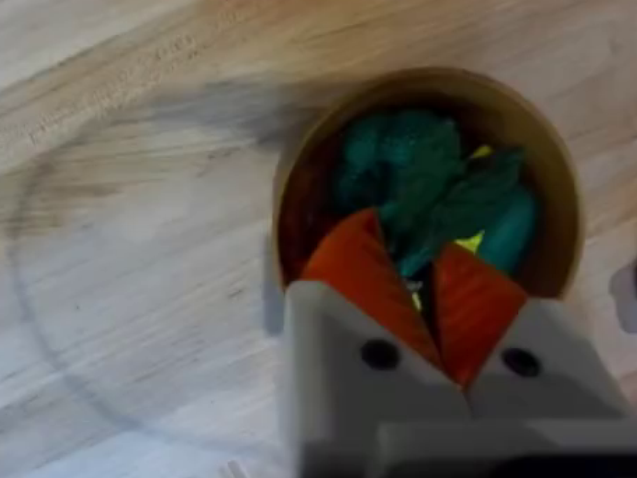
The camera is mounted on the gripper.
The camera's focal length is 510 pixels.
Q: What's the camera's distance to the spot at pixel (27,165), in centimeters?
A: 31.7 cm.
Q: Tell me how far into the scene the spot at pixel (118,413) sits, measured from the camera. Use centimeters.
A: 30.9 cm.
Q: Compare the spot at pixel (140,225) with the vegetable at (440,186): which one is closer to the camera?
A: The vegetable at (440,186).
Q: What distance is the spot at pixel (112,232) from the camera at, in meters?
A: 0.318 m.
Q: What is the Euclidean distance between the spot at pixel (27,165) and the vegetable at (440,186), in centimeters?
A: 25.8 cm.
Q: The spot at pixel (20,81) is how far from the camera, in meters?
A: 0.321 m.
